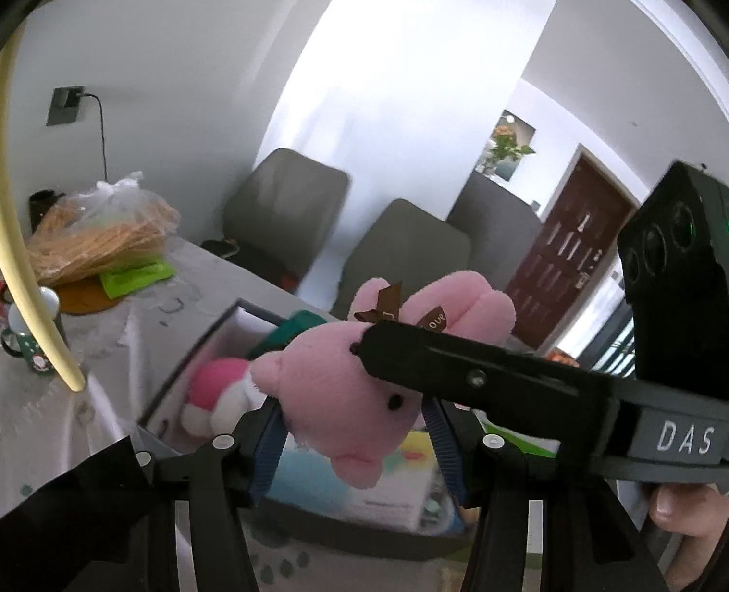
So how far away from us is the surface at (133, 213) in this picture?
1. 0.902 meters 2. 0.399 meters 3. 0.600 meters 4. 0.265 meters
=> 2
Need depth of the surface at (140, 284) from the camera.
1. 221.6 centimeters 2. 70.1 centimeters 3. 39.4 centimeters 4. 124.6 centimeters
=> 3
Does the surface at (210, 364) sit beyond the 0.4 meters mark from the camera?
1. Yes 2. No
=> 2
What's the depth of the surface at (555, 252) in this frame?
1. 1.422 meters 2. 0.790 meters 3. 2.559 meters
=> 3
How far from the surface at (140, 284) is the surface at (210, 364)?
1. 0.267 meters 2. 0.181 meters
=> 1
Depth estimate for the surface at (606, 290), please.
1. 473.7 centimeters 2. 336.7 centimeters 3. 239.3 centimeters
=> 3
